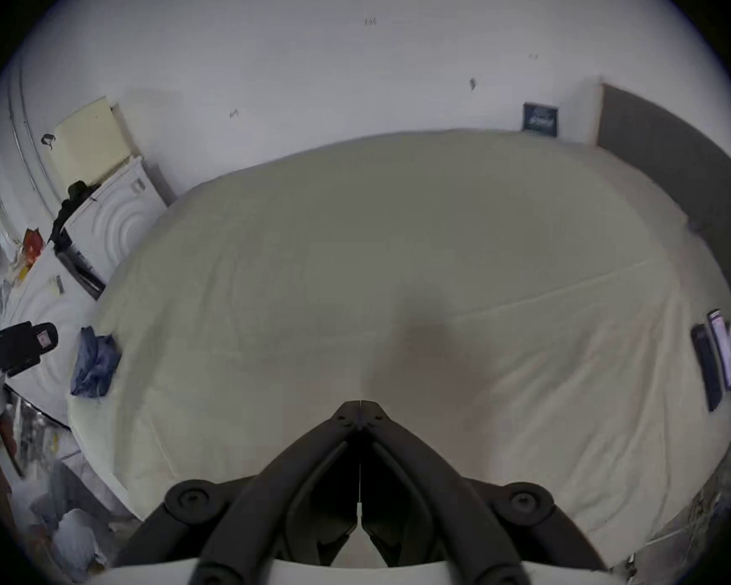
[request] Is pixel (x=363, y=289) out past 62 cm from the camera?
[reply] No
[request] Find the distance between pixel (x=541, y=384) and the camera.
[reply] It's roughly 18.2 cm from the lens.
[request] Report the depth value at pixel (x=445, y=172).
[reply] The camera is 47.1 cm from pixel (x=445, y=172).
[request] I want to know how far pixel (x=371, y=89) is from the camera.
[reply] Close to 69.4 cm.
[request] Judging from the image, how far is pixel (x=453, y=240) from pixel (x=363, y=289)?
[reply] Roughly 15.0 cm in a straight line.
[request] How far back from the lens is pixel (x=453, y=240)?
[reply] 32.4 cm, roughly.
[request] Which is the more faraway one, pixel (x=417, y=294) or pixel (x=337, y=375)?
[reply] Pixel (x=417, y=294), it's more distant.
